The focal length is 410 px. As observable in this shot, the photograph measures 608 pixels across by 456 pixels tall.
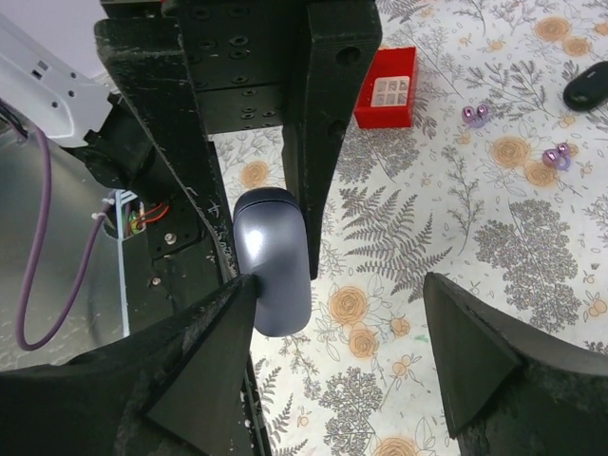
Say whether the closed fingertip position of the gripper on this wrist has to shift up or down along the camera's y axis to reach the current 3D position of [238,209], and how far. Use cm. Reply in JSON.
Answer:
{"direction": "up", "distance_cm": 2.7}

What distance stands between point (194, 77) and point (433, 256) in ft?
1.047

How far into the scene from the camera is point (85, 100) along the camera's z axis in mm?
419

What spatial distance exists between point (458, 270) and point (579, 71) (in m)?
0.272

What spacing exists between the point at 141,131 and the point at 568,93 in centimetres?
46.4

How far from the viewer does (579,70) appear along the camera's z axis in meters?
0.433

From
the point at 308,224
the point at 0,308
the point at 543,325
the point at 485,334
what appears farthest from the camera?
the point at 0,308

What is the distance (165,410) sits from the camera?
0.248 ft

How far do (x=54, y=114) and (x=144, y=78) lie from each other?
35.0 centimetres

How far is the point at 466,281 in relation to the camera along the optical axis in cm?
38.3

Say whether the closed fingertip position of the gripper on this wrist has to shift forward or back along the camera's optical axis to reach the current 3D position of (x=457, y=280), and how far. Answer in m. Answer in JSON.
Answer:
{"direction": "forward", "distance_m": 0.238}

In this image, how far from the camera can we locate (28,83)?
37.8cm

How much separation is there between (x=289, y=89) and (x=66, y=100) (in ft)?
1.054

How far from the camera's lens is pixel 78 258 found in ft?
1.882

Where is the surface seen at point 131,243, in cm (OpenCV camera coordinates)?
(-22.0, 2.0, 55.0)

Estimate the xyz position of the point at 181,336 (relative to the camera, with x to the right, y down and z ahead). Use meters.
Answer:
(-0.026, 0.023, 0.089)

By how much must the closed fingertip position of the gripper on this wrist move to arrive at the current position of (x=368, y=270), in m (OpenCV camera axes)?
(0.054, 0.024, 0.275)

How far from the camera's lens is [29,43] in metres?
0.379

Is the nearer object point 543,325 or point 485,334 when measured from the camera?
point 485,334

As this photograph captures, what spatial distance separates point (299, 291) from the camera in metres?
0.158

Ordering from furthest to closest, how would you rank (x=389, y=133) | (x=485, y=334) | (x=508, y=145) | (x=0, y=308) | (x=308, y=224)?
(x=0, y=308), (x=389, y=133), (x=508, y=145), (x=308, y=224), (x=485, y=334)

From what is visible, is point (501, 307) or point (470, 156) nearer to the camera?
point (501, 307)

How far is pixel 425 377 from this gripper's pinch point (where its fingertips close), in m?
0.261

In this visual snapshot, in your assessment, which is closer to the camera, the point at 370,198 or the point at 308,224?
the point at 308,224

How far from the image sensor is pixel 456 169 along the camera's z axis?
43.6cm

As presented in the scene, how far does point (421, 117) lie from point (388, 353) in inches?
10.87

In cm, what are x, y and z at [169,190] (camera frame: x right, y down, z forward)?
(-16.9, -4.7, 53.9)
